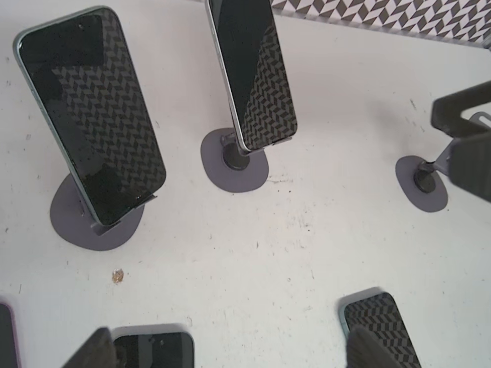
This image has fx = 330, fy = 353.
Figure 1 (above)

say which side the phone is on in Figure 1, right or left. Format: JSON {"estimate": "left"}
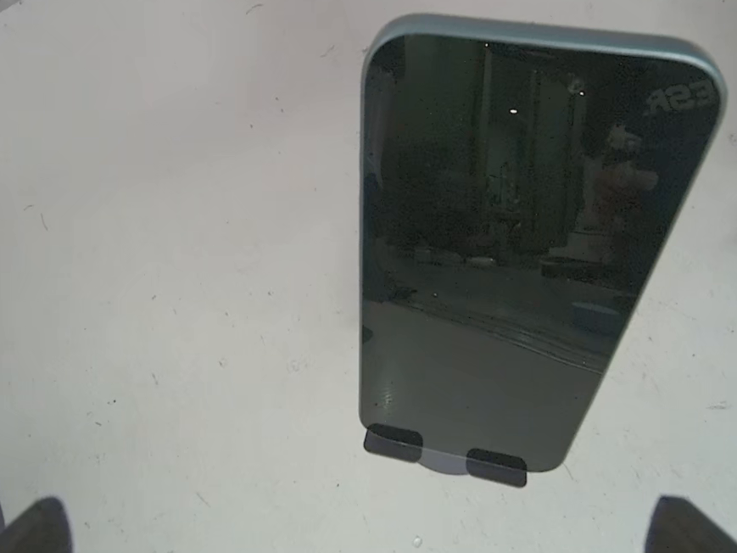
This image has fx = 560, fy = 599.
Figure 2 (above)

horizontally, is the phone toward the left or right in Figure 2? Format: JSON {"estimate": "right"}
